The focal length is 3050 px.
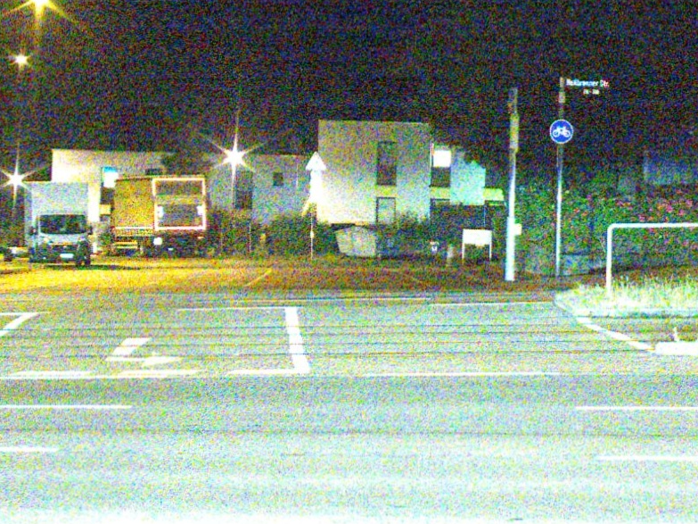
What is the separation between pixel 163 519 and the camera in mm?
13991

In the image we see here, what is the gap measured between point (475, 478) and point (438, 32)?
63992 mm

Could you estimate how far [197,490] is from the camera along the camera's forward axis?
50.3 feet

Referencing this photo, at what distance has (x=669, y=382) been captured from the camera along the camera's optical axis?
22778 millimetres

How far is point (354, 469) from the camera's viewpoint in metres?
16.4

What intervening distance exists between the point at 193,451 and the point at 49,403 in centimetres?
342

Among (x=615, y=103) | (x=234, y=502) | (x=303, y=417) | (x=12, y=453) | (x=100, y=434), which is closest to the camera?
(x=234, y=502)

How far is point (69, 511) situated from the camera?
47.3ft

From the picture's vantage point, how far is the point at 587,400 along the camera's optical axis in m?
21.0

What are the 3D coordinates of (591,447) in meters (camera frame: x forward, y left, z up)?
(17.84, -1.42, -1.08)

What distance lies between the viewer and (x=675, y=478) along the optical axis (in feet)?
52.8

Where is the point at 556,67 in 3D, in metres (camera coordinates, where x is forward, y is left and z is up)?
(58.82, -4.00, 3.73)

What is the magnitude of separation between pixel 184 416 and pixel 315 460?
3203mm

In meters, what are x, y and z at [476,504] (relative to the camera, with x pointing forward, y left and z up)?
(14.97, -0.62, -1.18)

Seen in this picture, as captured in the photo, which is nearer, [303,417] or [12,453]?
[12,453]

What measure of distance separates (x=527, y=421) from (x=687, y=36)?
38.7 meters

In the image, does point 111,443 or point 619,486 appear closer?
point 619,486

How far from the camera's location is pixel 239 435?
1837 cm

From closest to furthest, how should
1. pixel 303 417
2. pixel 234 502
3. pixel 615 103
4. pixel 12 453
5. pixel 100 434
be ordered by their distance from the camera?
pixel 234 502, pixel 12 453, pixel 100 434, pixel 303 417, pixel 615 103

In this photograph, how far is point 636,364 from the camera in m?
24.8

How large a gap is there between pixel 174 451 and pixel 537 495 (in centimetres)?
273

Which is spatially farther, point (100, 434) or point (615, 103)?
point (615, 103)

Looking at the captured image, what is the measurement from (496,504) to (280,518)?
1286 mm
